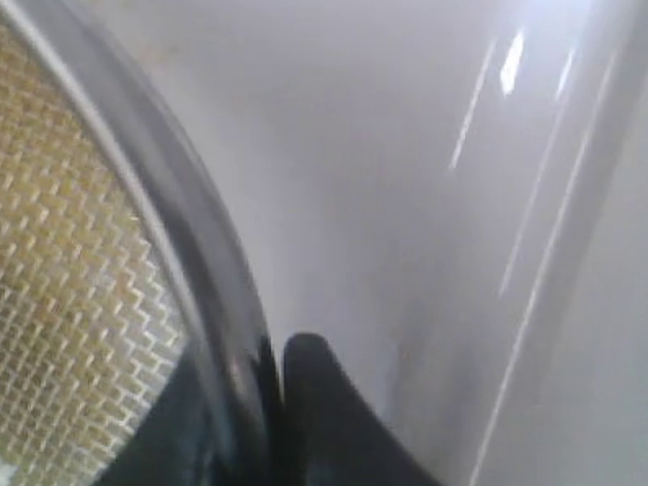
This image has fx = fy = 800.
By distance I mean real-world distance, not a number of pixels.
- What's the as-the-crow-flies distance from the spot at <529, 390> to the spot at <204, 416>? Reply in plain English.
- About 2.4 in apart.
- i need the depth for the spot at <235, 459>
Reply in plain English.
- 3.4 in, roughly.
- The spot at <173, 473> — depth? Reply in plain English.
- 3.2 in or so.
